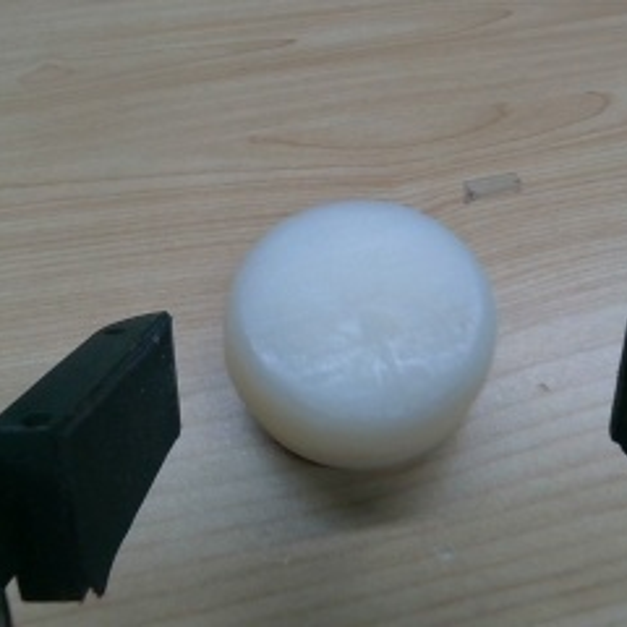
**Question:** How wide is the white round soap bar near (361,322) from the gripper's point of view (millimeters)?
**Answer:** 61 millimeters

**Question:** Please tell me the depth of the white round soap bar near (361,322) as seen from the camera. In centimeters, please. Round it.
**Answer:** 12 centimeters

